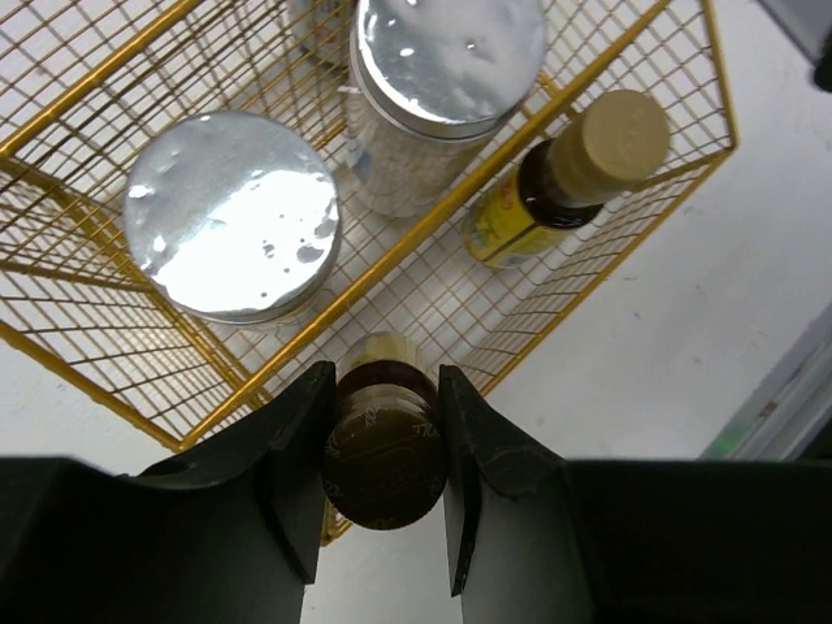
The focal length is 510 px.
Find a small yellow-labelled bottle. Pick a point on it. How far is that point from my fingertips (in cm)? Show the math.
Where the fingertips would meet: at (387, 374), depth ≈ 14.9 cm
Small yellow-labelled bottle: at (380, 462), depth ≈ 11.0 cm
Forward = object depth - fingertip depth = 11.0 - 14.9 = -3.9 cm
Right of the fingertips ≈ 0.0 cm
Down from the fingertips ≈ 1.5 cm
Distance = √(forward² + right² + down²) = √((-3.9)² + 0.0² + 1.5²) = 4.2 cm
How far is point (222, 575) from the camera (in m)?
0.06
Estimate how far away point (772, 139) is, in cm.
36.8
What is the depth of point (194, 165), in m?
0.14
